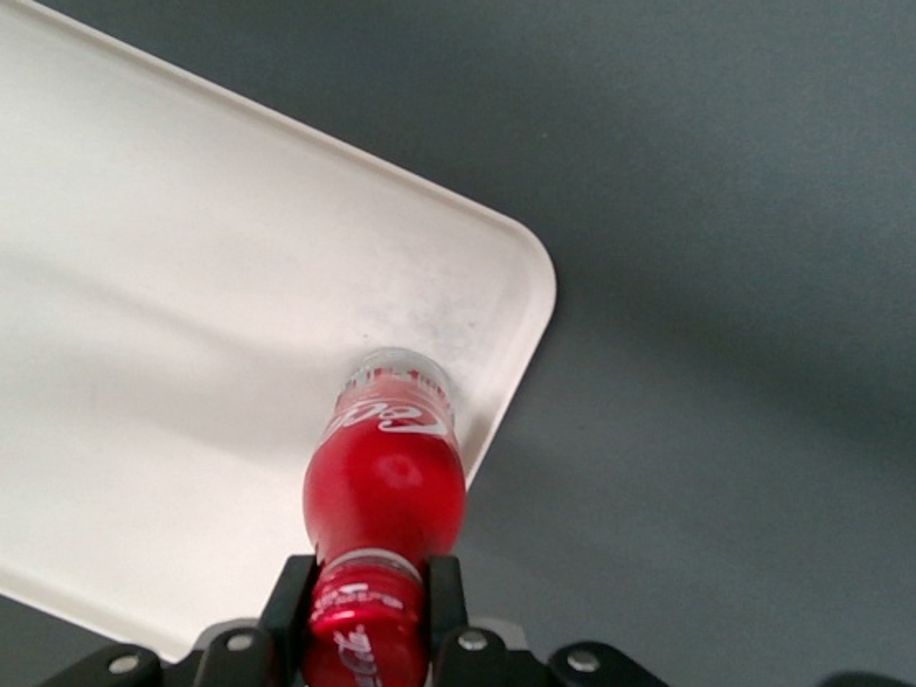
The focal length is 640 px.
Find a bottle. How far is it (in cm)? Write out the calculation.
Pixel: (383, 479)
Edges: (308, 531), (457, 533)
Span in pixels = sqrt((457 - 308)**2 + (533 - 531)**2) = 149 px
Actual span ~ 3.9 cm
Depth = focal length * actual span / span in pixels = 640 * 3.9 / 149 = 16.8 cm
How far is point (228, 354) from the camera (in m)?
0.304
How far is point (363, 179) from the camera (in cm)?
29.1
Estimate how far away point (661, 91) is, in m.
0.286
